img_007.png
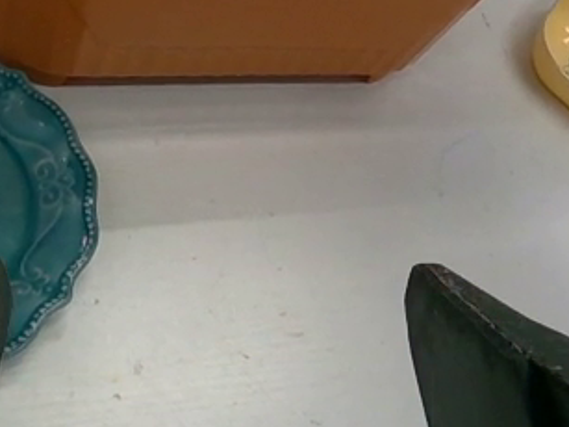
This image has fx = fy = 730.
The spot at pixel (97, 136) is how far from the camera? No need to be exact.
Roughly 46 centimetres from the viewpoint.
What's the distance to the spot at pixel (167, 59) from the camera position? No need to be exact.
That's 46 centimetres.
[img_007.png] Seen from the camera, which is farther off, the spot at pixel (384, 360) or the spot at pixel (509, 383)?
The farther one is the spot at pixel (384, 360).
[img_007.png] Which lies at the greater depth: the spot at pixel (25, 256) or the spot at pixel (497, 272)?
Farther: the spot at pixel (497, 272)
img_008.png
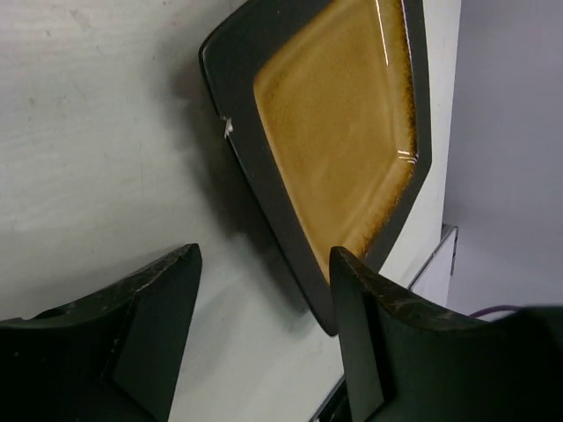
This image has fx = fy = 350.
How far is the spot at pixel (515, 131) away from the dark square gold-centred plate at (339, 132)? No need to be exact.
~36 centimetres
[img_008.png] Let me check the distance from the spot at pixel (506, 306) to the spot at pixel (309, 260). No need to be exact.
My estimate is 52 centimetres.
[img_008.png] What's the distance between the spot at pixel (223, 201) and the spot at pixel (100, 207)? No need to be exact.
It comes to 6 centimetres.
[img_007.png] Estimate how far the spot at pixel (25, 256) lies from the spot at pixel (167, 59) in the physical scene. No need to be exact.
Estimated: 15 centimetres.
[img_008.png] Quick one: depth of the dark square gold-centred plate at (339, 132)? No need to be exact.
Estimated at 22 centimetres.
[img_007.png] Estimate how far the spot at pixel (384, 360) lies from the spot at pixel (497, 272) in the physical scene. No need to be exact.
Just about 13 centimetres.
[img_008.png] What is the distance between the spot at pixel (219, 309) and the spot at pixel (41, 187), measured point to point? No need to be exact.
I'd say 10 centimetres.
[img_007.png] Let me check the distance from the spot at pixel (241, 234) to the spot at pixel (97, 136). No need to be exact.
Somewhere around 11 centimetres.
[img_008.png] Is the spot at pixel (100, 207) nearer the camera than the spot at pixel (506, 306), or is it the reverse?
Going with the spot at pixel (100, 207).
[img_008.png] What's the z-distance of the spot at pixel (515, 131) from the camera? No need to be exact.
It's about 44 centimetres away.
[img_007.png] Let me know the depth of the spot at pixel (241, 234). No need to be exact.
The depth is 47 centimetres.
